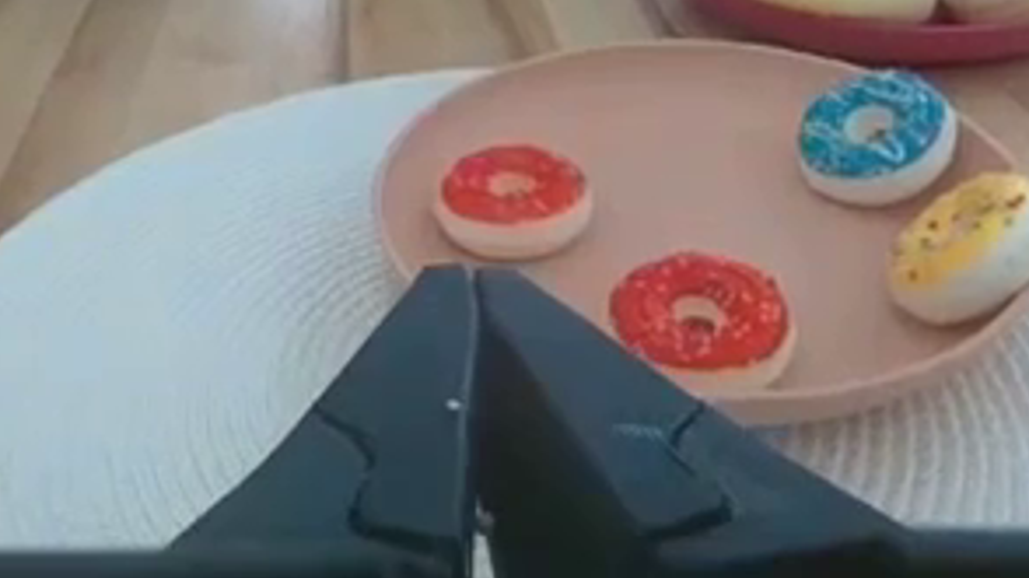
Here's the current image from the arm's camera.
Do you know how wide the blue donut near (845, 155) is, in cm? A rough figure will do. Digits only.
5
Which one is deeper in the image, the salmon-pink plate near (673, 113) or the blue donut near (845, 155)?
salmon-pink plate
